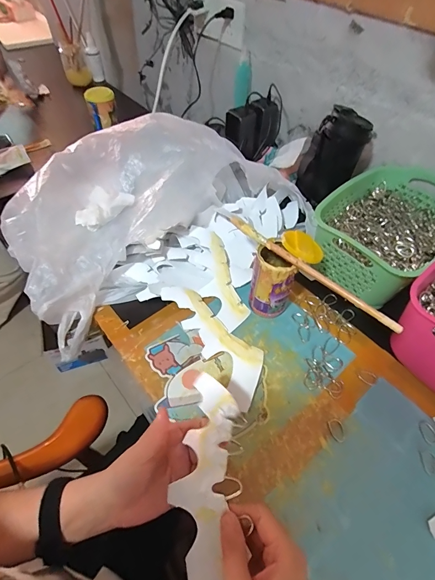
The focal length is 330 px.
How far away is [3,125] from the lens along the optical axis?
3.187 feet

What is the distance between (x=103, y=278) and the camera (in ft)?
1.716

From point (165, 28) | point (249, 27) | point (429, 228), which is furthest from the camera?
point (165, 28)

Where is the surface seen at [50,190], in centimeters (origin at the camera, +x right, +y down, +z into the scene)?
(-28.5, -16.9, 55.7)

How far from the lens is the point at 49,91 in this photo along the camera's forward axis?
1.005 m

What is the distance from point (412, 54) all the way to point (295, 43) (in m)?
0.239

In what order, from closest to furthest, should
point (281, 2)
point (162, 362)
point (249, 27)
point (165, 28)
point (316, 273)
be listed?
point (316, 273)
point (162, 362)
point (281, 2)
point (249, 27)
point (165, 28)

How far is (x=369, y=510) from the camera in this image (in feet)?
1.254

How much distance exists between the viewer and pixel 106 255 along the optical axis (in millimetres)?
531

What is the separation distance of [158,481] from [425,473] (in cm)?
32.8

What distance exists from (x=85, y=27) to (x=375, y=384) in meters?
1.213

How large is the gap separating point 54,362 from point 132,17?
115.9 centimetres

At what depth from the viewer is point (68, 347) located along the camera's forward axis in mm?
542

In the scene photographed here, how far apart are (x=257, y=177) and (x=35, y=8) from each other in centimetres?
148.4

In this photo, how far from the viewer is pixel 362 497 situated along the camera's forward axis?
38.9cm

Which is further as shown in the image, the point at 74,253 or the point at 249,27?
the point at 249,27

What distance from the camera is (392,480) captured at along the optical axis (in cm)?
39.8

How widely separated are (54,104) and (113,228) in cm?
75.5

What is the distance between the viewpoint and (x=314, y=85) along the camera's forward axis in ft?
2.226

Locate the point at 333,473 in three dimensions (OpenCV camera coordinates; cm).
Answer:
(14.3, 22.6, 40.3)

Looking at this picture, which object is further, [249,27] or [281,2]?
[249,27]

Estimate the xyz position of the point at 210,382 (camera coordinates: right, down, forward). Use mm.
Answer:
(-8, 109, 384)

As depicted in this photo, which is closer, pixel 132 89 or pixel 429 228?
pixel 429 228
